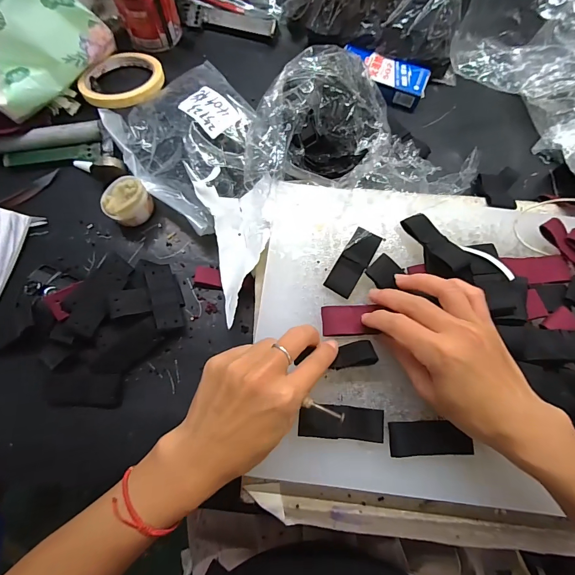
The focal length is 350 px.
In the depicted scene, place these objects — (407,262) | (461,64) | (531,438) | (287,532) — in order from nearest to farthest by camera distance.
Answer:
(531,438) → (407,262) → (287,532) → (461,64)

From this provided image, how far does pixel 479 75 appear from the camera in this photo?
0.402 m

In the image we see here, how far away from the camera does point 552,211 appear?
0.363 meters

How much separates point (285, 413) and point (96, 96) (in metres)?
0.390

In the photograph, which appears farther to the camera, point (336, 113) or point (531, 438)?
point (336, 113)

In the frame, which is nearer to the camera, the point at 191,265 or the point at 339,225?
the point at 339,225

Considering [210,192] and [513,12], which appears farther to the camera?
[513,12]

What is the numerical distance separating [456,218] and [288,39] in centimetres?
32.4

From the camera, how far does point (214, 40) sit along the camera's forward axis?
445 millimetres

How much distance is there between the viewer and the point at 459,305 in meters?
0.257

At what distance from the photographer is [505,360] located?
242mm

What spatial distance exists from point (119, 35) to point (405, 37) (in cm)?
33.5

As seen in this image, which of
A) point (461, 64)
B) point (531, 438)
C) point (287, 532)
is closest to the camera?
point (531, 438)

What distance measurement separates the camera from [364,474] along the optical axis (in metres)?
0.328

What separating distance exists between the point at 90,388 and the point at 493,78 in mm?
532

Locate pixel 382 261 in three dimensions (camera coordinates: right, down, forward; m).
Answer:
(0.084, -0.023, 0.312)

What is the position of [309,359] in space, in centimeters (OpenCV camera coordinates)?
(1.6, 5.3, 25.9)

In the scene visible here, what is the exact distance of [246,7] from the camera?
17.19 inches

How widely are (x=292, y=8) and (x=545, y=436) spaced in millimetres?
500

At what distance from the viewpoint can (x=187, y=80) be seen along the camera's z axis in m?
0.400

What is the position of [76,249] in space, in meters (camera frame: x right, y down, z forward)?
(-0.220, -0.039, 0.370)

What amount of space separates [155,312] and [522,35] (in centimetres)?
53.4

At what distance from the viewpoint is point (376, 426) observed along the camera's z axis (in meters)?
0.281
